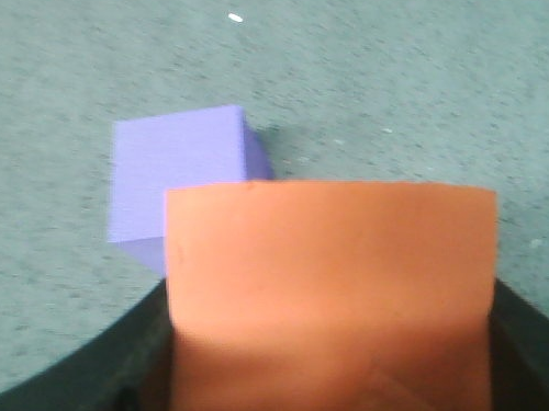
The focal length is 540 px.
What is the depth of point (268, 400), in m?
0.08
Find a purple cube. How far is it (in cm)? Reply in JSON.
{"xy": [209, 145], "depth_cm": 24.6}
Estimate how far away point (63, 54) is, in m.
0.36
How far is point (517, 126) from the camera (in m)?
0.30
